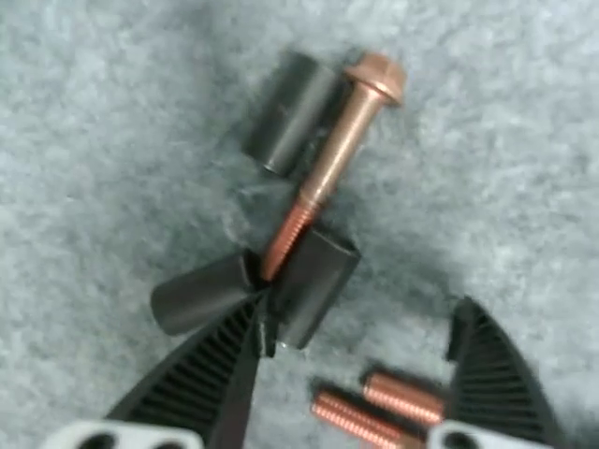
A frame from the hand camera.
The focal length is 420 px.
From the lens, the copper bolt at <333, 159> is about 11.8 centimetres away.
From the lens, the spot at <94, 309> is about 14.9 centimetres away.
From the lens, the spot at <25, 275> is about 15.5 centimetres away.
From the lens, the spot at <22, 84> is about 15.7 centimetres away.
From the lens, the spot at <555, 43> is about 11.6 centimetres away.
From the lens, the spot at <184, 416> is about 8.1 centimetres away.
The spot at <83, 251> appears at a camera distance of 15.0 centimetres.
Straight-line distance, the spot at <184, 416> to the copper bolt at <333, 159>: 7.3 centimetres.
